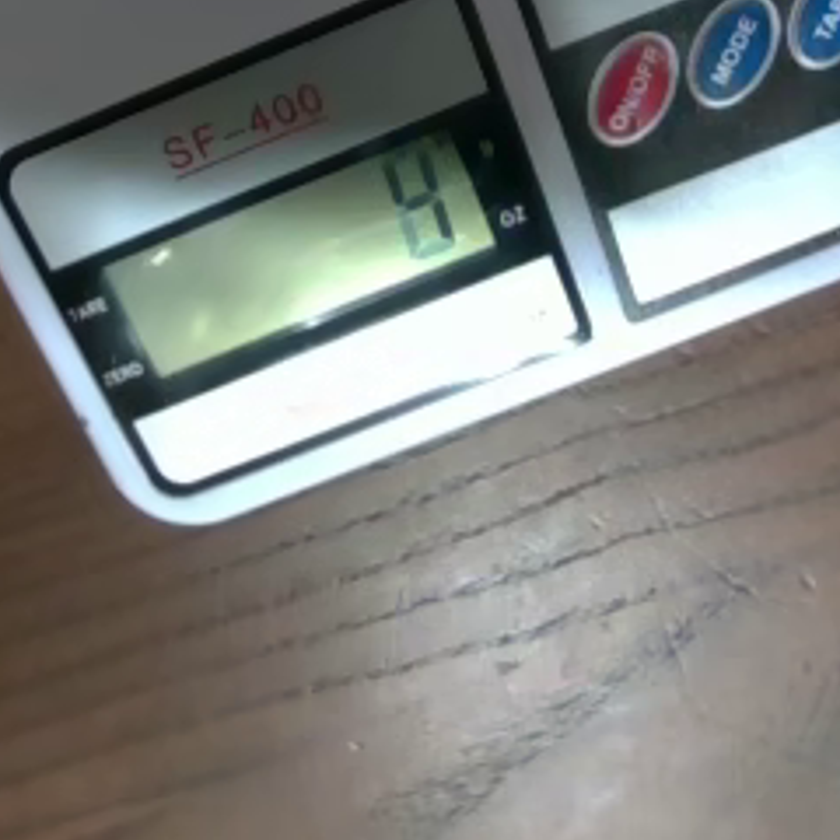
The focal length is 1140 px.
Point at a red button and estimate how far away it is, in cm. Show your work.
Location: (631, 85)
Opposite edges: (635, 36), (635, 141)
Size in the image = 141 - 36 = 105 px
Real size: about 1.4 cm
Distance = focal length * real size / size in the image = 1140 * 1.4 / 105 = 15.2 cm
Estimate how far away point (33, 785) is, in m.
0.195
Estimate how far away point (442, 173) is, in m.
0.156
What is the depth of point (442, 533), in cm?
18.7
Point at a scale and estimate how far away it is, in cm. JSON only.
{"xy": [421, 110], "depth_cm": 15.3}
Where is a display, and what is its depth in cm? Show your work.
Location: (383, 222)
Opposite edges: (133, 326), (470, 188)
Size in the image = sqrt((470 - 133)^2 + (326 - 188)^2) = 364 px
Real size: about 5.1 cm
Distance = focal length * real size / size in the image = 1140 * 5.1 / 364 = 16.0 cm
